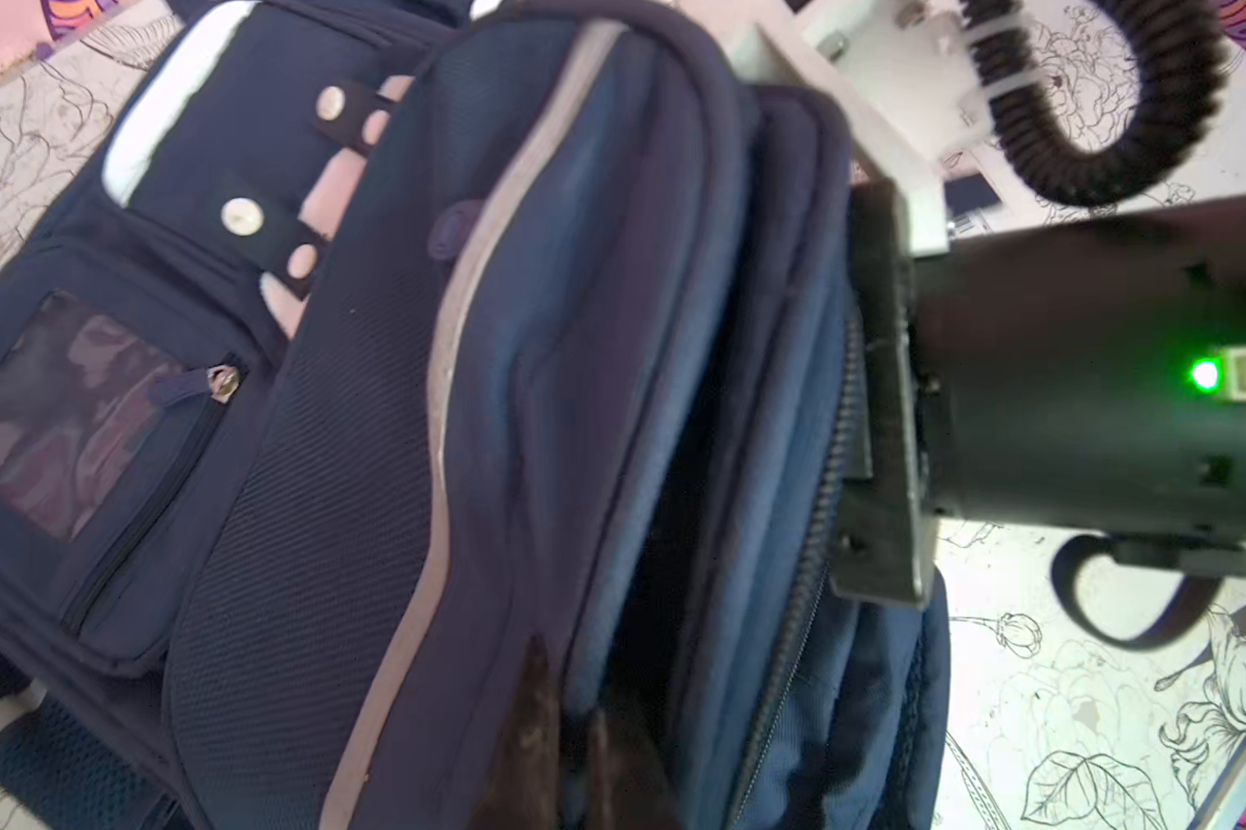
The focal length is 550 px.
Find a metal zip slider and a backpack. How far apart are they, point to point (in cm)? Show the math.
Metal zip slider: at (215, 381), depth: about 21.6 cm
Backpack: at (177, 508), depth: about 20.7 cm
Difference in the image plane: about 4.5 cm
Depth difference = 21.6 - 20.7 = 0.9 cm
Straight-line distance = sqrt(difference in the image plane^2 + depth difference^2) = sqrt(4.5^2 + 0.9^2) = 4.6 cm
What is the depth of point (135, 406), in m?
0.22
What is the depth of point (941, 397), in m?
0.10
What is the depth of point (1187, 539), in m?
0.09
